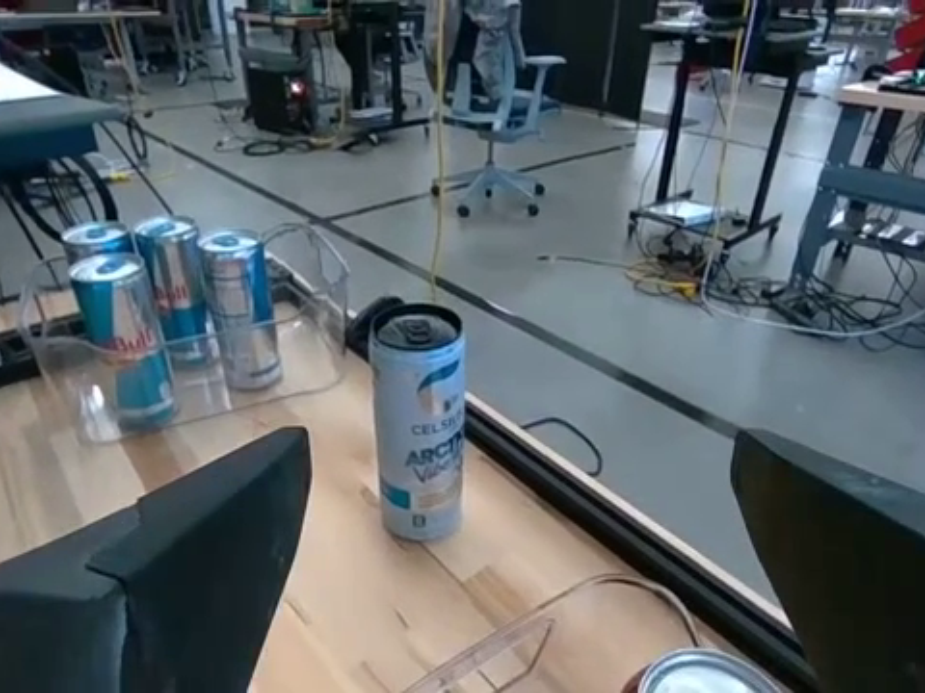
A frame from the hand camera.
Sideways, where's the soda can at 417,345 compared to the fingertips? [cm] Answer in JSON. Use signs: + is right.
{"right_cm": -3.6}

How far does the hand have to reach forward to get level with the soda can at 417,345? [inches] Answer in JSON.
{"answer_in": 9.5}

